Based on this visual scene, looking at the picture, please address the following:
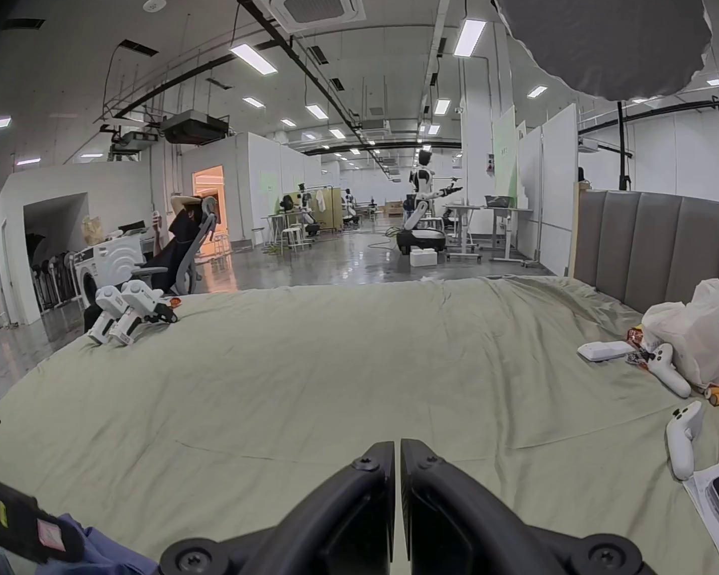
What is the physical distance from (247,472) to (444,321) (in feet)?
1.696

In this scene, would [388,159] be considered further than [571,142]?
Yes

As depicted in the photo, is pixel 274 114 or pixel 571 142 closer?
pixel 571 142

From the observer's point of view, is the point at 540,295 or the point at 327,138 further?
the point at 327,138

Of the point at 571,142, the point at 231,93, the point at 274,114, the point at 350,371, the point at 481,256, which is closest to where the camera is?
the point at 350,371

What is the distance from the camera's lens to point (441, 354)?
1.642 ft

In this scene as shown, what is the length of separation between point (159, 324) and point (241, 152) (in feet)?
21.781

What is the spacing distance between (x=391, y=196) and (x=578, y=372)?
6.913 metres

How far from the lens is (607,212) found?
65.4cm

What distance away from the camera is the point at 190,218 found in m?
1.682

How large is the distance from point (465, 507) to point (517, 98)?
304.70 inches

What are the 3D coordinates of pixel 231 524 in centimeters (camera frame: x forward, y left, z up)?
(20.8, 14.4, -23.4)

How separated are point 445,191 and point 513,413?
393.5cm

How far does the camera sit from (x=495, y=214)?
3.829 m

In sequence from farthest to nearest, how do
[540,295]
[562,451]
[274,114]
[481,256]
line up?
[274,114] > [481,256] > [540,295] > [562,451]

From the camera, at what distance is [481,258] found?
11.978 feet

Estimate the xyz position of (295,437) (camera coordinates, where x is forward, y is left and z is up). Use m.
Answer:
(0.336, 0.090, -0.193)

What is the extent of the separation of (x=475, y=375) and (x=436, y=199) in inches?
169.39

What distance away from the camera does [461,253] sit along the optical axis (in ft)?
11.999

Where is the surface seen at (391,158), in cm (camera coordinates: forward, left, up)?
(674.1, -70.3, 326.7)

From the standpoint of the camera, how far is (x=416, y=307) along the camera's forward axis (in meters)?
0.743

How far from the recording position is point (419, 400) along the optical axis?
1.263 feet

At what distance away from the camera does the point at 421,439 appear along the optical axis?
1.021ft
